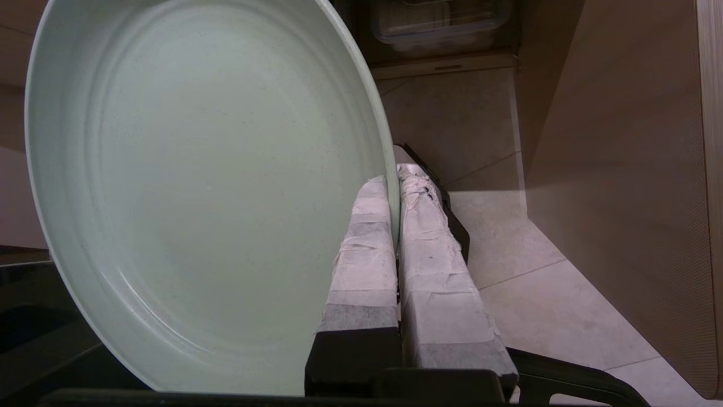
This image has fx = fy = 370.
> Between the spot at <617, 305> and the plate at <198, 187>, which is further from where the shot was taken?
The more distant is the spot at <617, 305>.
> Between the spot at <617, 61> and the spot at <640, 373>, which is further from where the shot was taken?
The more distant is the spot at <640, 373>.
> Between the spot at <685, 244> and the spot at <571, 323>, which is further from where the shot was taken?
The more distant is the spot at <571, 323>.
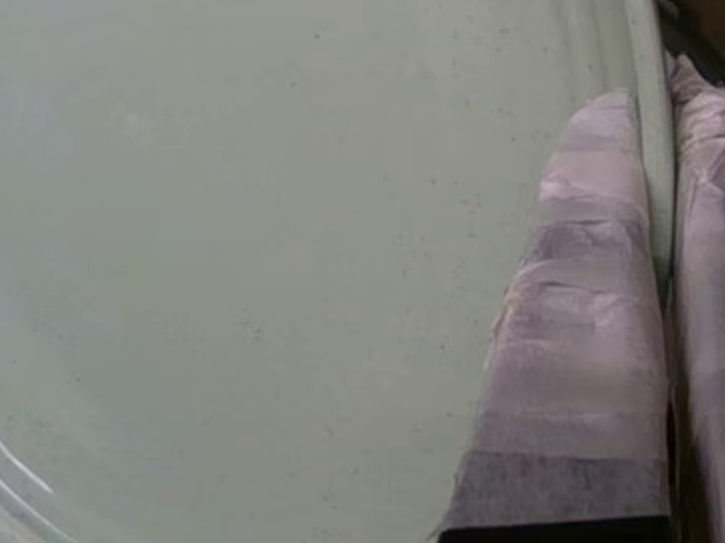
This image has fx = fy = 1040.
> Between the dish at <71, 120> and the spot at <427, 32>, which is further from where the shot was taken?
The more distant is the dish at <71, 120>.
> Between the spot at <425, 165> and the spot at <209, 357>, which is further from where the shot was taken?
The more distant is the spot at <209, 357>.
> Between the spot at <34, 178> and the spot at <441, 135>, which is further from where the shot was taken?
The more distant is the spot at <34, 178>.
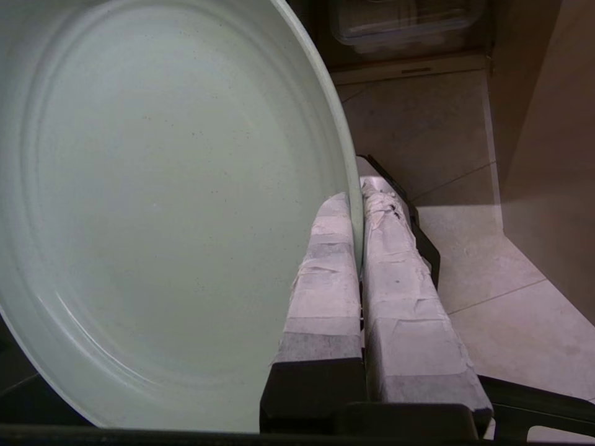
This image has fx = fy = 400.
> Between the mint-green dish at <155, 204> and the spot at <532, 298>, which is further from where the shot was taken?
The more distant is the spot at <532, 298>.
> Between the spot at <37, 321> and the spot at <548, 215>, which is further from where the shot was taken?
The more distant is the spot at <548, 215>.
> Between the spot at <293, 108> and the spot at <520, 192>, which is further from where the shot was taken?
The more distant is the spot at <520, 192>.
